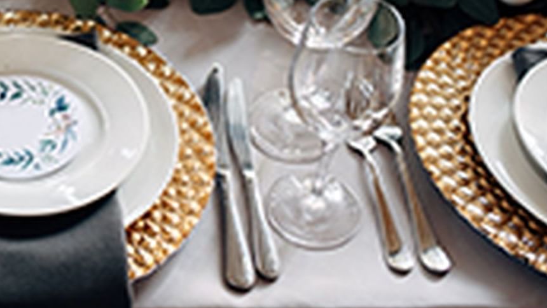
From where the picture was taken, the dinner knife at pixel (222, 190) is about 138 centimetres away.
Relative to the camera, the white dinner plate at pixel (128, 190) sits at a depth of 136 centimetres.
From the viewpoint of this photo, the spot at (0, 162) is 137 centimetres away.
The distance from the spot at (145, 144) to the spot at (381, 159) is 20 centimetres.
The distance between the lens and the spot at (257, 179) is 140 centimetres.
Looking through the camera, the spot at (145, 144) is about 137 centimetres away.
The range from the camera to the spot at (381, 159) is 142 centimetres.
